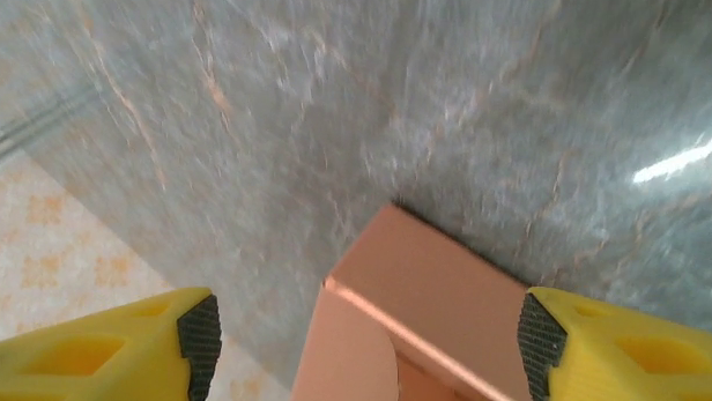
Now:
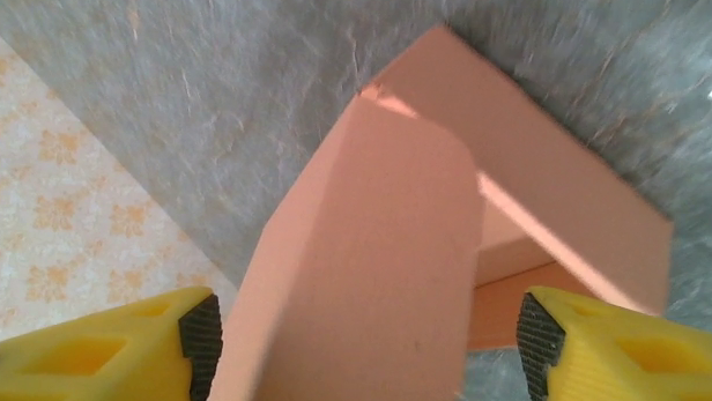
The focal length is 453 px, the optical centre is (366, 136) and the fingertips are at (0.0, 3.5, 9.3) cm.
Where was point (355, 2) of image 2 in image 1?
[328, 177]
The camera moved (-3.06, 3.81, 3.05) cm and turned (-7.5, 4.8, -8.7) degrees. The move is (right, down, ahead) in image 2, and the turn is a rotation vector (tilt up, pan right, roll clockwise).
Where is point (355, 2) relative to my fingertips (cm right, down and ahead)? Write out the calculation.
Same point in image 1: (328, 177)
Lens distortion: small
Without the rotation = (328, 177) rotated by (7.5, -4.8, 8.7) degrees = (288, 109)
Disparity in y = 109 - 2 = 107 px
Pixels from centre = 109 - 136 = -27 px
Depth = (focal length * move down - pixels from centre * move ahead) / disparity = (453 * 3.81 - (-27) * 3.05) / 107 = (1725.93 - (-82.35)) / 107 = 1808.28 / 107 = 16.9 cm
Right of the camera = (x - centre x) * depth / focal length = (355 - 366) * 16.9 / 453 = -0.4 cm
Down from the camera = (y - centre y) * depth / focal length = (2 - 136) * 16.9 / 453 = -5.0 cm
Offset = (right, down, depth) - fingertips = (-0.4, -5.0, 16.9) - (0.0, 3.5, 9.3) = (-0.4, -8.5, 7.6) cm
Between the fingers? no
